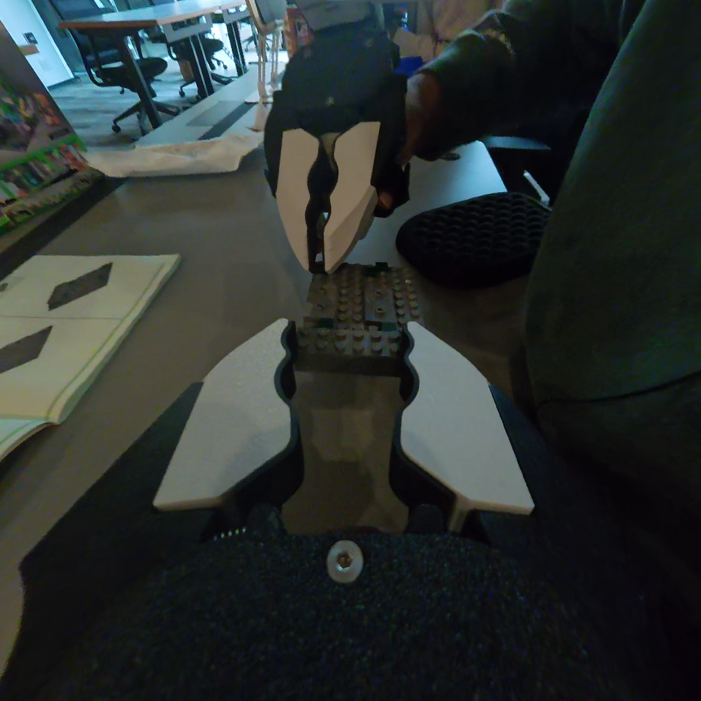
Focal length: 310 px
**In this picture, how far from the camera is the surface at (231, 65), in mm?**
3936 mm

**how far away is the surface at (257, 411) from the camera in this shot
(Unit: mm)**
82 mm

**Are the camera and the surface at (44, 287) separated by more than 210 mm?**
Yes

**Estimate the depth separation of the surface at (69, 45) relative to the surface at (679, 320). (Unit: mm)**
4169 mm

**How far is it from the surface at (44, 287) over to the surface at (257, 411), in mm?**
381 mm

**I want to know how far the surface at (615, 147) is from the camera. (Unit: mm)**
157 mm

